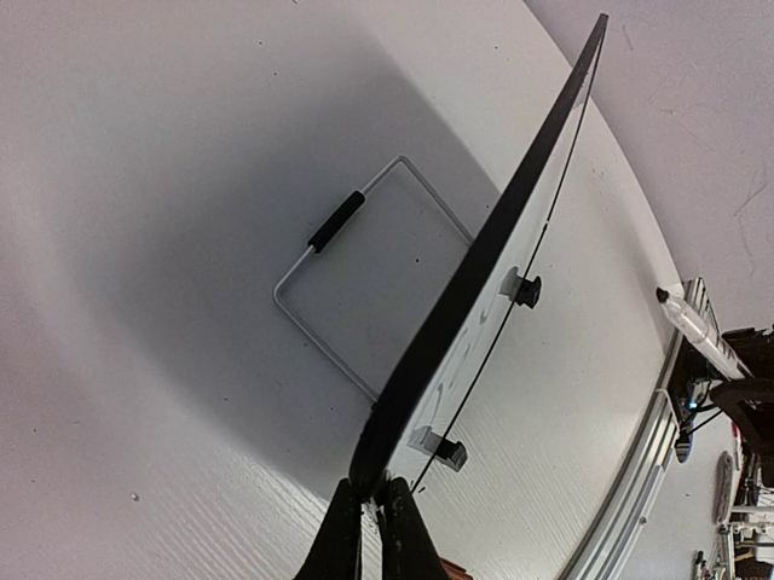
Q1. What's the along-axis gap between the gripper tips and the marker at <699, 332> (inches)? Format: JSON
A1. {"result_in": 1.3}

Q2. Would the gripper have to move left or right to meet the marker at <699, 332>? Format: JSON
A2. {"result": "right"}

